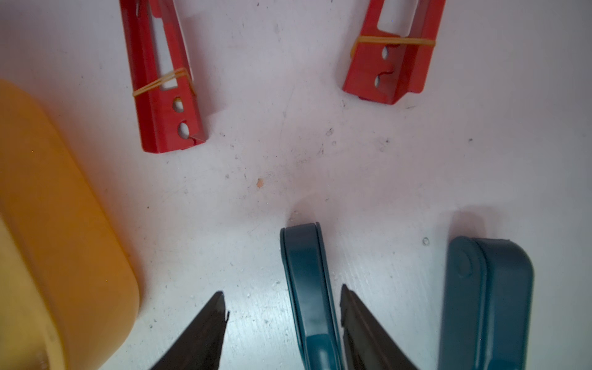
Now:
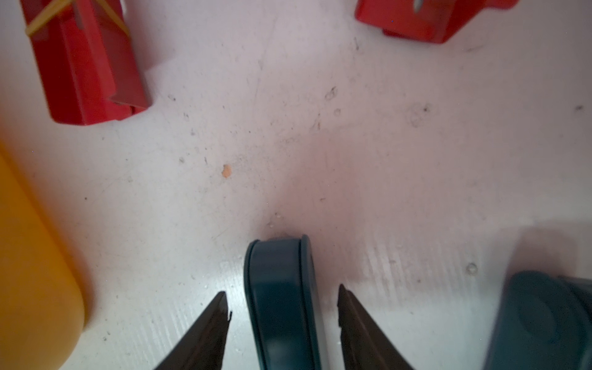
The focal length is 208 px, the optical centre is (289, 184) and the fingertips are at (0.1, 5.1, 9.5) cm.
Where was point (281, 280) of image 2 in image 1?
[306, 247]
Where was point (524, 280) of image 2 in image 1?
[455, 242]
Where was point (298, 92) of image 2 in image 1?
[309, 131]
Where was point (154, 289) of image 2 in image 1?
[199, 277]
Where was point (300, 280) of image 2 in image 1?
[319, 247]
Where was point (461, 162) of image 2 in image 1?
[411, 172]
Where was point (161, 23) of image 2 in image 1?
[217, 88]
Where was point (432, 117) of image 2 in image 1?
[391, 146]
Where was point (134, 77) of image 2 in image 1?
[198, 120]
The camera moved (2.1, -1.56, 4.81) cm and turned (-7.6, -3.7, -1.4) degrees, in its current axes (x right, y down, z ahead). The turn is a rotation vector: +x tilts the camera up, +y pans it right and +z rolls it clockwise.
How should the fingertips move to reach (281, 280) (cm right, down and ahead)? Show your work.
Same point in image 1: (306, 247)
Lens distortion: small
Without the rotation = (306, 247) rotated by (7.6, 3.7, 1.4) degrees = (318, 219)
Shift in y = 219 - 280 = -61 px
Pixels from centre = 219 - 184 = 35 px
Depth = (focal length * move down - pixels from centre * move ahead) / shift = (208 * (-1.56) - 35 * 4.81) / (-61) = (-324.48 - 168.35) / (-61) = -492.83 / (-61) = 8.1 cm
Right of the camera ~ -0.3 cm
Down from the camera ~ 3.5 cm
Offset = (right, down, depth) - fingertips = (-0.3, 3.5, 8.1) - (0.1, 5.1, 9.5) = (-0.4, -1.6, -1.4) cm
Between the fingers? no
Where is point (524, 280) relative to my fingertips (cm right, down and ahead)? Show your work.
Same point in image 1: (455, 242)
Lens distortion: small
Without the rotation = (455, 242) rotated by (7.6, 3.7, 1.4) degrees = (472, 220)
Shift in y = 220 - 280 = -60 px
Pixels from centre = 220 - 184 = 36 px
Depth = (focal length * move down - pixels from centre * move ahead) / shift = (208 * (-1.56) - 36 * 4.81) / (-60) = (-324.48 - 173.16) / (-60) = -497.64 / (-60) = 8.3 cm
Right of the camera ~ 9.4 cm
Down from the camera ~ 3.6 cm
Offset = (right, down, depth) - fingertips = (9.4, 3.6, 8.3) - (0.1, 5.1, 9.5) = (9.3, -1.5, -1.2) cm
Between the fingers? no
